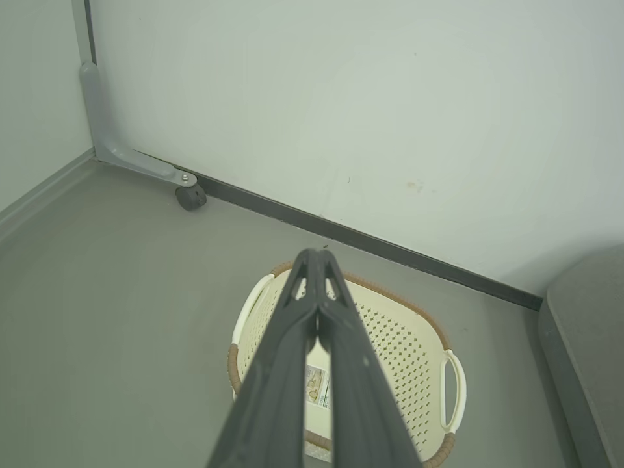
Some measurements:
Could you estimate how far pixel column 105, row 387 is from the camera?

17.6 inches.

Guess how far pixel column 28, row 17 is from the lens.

18.3 inches.

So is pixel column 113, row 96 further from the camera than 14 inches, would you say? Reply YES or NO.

YES.

